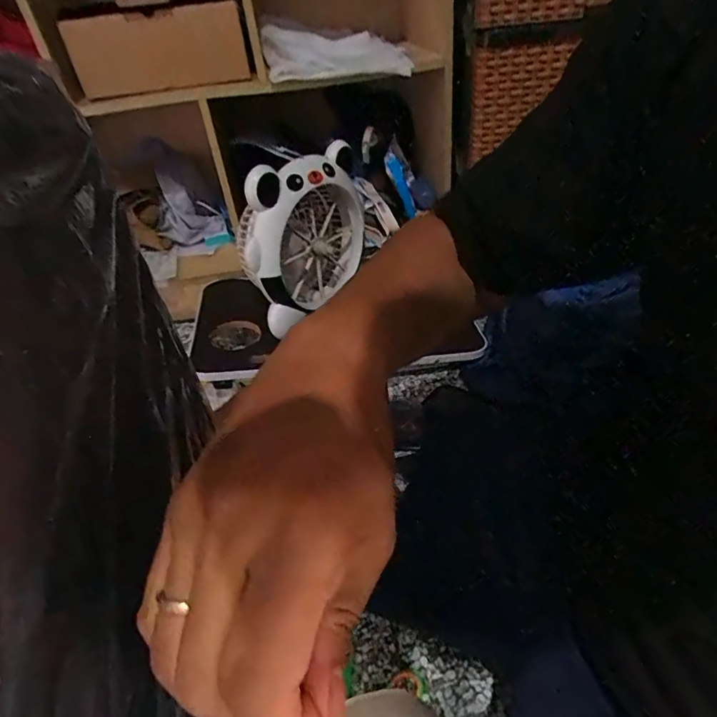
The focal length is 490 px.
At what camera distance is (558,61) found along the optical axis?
64.5cm

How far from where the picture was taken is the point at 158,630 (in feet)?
0.503

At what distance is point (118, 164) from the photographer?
33.49 inches

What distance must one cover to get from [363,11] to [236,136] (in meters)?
0.326

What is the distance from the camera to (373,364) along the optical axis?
22.0 centimetres

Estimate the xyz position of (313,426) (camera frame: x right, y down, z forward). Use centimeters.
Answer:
(-1.6, 2.4, 17.3)

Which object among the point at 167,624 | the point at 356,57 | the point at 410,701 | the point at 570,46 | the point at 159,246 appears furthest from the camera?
the point at 159,246

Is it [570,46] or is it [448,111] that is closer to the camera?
[570,46]

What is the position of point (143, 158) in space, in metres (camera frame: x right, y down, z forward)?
(-0.380, -0.354, 0.875)

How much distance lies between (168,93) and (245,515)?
788 mm

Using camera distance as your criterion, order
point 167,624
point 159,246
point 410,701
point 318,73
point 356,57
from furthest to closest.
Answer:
point 159,246 > point 356,57 > point 318,73 > point 410,701 > point 167,624

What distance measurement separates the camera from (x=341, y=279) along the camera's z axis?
83.8 cm

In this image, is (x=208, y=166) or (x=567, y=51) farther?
(x=208, y=166)

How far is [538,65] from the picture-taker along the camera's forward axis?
64.8 cm

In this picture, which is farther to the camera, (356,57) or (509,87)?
(356,57)

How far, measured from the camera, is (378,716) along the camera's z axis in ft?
0.538

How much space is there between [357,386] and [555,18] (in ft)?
2.147

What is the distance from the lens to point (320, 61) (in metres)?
0.790

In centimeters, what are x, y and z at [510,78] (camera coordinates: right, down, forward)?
(20.2, -37.2, 65.8)

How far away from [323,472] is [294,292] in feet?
2.030

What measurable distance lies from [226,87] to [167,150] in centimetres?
23.6

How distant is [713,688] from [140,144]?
0.972m

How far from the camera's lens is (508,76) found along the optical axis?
2.154 feet
